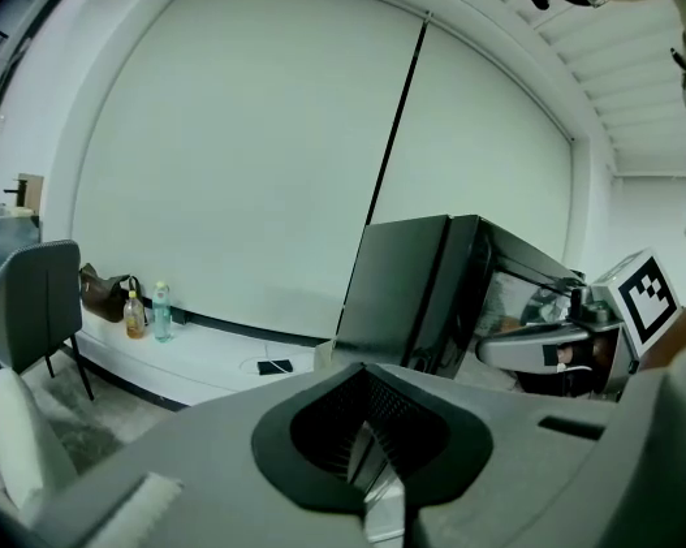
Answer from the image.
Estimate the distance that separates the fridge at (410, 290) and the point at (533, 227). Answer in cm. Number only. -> 150.7
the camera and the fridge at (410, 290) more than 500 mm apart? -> nope
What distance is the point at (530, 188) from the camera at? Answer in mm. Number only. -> 936
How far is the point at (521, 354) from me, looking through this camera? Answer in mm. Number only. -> 114
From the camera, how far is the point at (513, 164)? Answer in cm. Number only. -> 89.1
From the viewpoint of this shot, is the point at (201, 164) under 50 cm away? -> nope
